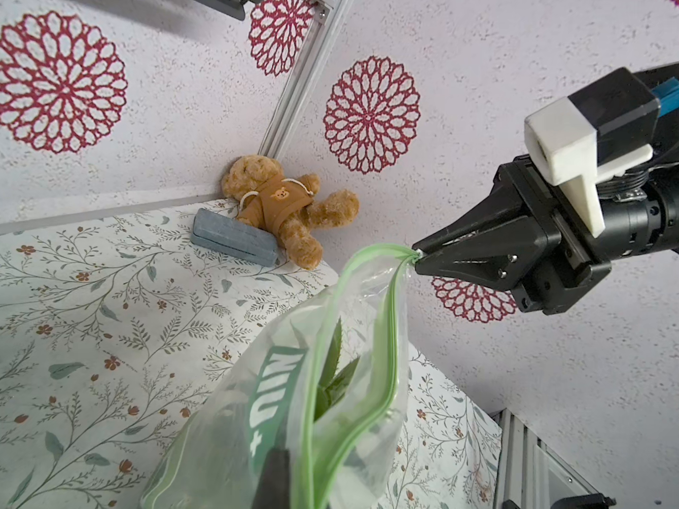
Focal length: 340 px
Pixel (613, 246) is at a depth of 24.8cm.
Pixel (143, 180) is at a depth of 58.1cm.
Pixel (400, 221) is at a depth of 75.8cm.
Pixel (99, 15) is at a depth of 38.9cm.
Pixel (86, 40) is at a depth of 39.1cm.
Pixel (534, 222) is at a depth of 24.7cm.
